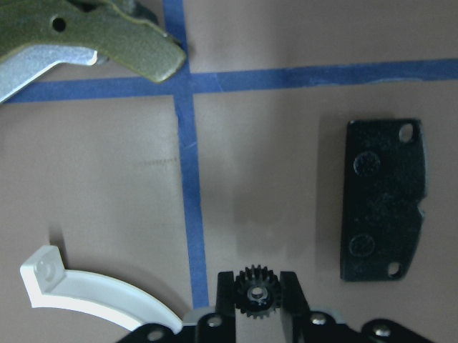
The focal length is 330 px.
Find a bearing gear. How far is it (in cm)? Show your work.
Location: (258, 289)
Opposite edges: (257, 266), (257, 316)
Size in the image = 316 - 266 = 50 px
True size: about 2.3 cm
Depth = focal length * true size / size in the image = 330 * 2.3 / 50 = 15.2 cm
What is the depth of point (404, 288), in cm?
19.6
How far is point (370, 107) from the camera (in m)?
0.17
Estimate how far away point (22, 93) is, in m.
0.17
